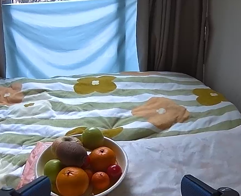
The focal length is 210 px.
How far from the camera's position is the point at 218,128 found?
0.865 meters

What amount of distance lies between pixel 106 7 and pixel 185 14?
2.014ft

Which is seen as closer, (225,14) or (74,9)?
(225,14)

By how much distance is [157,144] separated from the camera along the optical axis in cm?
51.3

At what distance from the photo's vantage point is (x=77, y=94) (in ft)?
3.870

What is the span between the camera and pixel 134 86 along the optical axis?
1.255 metres

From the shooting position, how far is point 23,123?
933mm

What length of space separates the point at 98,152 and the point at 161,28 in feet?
4.417

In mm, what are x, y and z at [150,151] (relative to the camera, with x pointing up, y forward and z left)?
(-130, 487, -74)

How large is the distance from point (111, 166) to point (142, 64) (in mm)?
1381

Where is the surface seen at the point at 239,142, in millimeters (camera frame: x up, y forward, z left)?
(-117, 511, -348)

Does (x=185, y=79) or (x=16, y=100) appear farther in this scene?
(x=185, y=79)

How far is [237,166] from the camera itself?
1.419 feet

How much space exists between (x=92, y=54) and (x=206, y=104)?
1.009 meters

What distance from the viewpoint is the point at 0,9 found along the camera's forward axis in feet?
4.239

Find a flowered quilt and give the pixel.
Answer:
(64,107)

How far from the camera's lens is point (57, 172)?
36.2cm

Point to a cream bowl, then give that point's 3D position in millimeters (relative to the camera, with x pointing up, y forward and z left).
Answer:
(123, 159), at (-131, 422, -6)

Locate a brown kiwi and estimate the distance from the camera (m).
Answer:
[71, 154], 0.361 m
